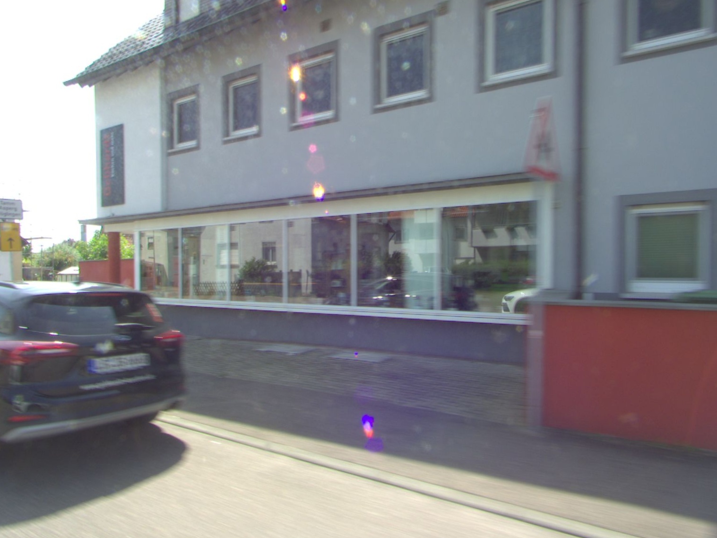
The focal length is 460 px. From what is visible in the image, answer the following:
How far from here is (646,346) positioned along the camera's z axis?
413 centimetres

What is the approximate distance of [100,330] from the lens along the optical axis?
368 centimetres

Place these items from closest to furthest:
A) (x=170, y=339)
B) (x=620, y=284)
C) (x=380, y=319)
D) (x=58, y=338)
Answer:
(x=58, y=338) < (x=170, y=339) < (x=620, y=284) < (x=380, y=319)

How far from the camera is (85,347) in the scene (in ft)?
11.6

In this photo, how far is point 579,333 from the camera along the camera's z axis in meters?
4.38

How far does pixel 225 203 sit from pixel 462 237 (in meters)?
5.47

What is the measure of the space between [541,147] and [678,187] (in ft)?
11.0

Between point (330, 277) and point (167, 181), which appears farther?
point (167, 181)

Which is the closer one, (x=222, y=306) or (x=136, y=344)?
(x=136, y=344)

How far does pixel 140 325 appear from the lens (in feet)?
13.0

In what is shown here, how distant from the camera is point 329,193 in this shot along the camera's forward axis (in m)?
8.86

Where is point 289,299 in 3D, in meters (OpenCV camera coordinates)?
(-1.43, 0.62, 9.46)

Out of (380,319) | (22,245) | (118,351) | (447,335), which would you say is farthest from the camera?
(22,245)

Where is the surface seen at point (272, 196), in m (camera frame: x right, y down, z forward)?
(-1.84, -1.46, 9.78)

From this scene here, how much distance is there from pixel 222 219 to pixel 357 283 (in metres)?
3.75

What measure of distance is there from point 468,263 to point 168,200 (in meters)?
7.49

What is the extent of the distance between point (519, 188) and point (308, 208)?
3.93 metres

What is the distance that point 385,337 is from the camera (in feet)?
27.7

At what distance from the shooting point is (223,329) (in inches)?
414

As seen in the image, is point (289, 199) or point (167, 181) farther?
point (167, 181)

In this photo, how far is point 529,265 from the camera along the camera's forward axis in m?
10.1

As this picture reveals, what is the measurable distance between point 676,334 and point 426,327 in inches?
171

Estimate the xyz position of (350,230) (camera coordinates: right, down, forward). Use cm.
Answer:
(-19, -81, 1024)
